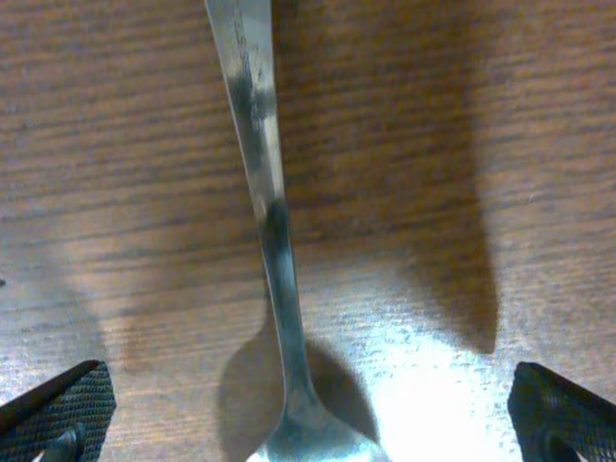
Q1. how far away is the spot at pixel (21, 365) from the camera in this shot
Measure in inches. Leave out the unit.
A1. 4.0

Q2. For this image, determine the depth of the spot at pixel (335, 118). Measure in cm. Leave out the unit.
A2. 8.7

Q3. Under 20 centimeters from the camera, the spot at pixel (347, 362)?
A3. yes

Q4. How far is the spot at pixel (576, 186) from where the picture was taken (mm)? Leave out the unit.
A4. 94

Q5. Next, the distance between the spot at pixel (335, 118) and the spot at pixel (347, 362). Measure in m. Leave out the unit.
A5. 0.059

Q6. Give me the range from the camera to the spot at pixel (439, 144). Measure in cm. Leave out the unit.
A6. 9.0

